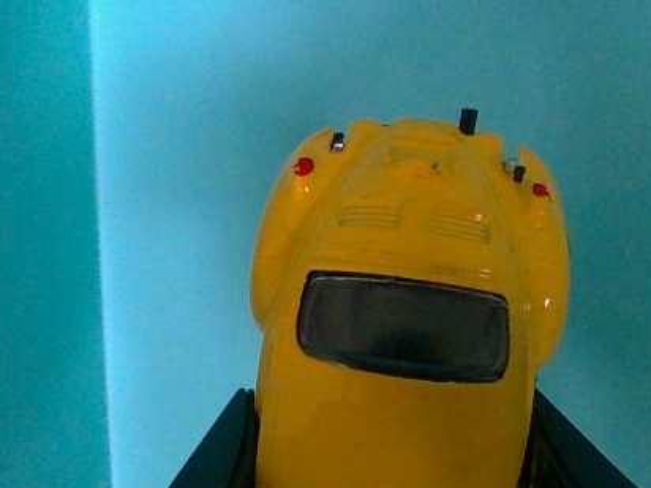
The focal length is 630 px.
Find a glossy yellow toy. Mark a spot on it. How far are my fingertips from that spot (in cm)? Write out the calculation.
Where the fingertips would meet: at (370, 394), depth ≈ 10.2 cm
Glossy yellow toy: at (413, 259), depth ≈ 7.9 cm
Ahead = object depth - fingertip depth = 7.9 - 10.2 = -2.3 cm
Right of the fingertips ≈ 0.3 cm
Down from the fingertips ≈ -2.2 cm
Straight-line distance = √(ahead² + right² + down²) = √((-2.3)² + 0.3² + (-2.2)²) = 3.2 cm
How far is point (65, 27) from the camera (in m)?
0.171
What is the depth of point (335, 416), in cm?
7.6
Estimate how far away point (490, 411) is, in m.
0.077
